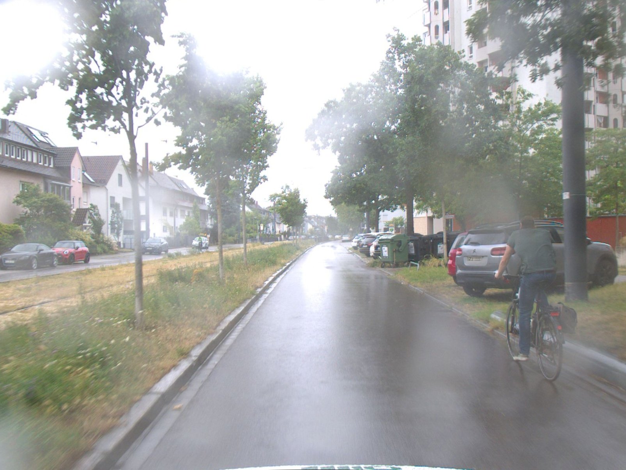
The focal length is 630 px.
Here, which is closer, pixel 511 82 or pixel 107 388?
pixel 107 388

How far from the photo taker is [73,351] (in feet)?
21.4

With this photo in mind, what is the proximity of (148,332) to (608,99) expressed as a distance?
7866mm

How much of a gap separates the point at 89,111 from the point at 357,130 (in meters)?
24.3

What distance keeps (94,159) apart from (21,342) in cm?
7500

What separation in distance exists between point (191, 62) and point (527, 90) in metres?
28.4

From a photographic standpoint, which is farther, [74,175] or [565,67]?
[74,175]

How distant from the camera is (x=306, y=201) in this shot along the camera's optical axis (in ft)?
211

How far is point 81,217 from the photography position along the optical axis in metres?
60.9

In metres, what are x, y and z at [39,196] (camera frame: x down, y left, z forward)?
(-2.89, 21.25, 49.29)

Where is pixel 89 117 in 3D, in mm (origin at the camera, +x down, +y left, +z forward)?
(-1461, 2907, 8241)

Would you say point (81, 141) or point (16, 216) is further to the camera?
point (16, 216)

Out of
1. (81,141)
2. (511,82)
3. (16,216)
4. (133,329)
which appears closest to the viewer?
(133,329)

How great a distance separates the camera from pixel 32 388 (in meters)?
4.33

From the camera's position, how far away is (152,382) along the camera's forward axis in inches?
239

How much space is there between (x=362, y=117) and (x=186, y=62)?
21.2 metres

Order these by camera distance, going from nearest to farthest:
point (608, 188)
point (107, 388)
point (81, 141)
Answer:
point (107, 388), point (81, 141), point (608, 188)

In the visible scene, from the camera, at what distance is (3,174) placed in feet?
161

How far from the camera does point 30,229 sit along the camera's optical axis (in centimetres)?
4814

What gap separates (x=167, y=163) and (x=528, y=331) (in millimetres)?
13306

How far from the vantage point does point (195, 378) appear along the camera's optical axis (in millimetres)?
6764

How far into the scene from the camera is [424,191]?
1122 inches

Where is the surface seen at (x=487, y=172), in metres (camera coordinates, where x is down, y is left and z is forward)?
(-3.21, -9.41, 33.91)
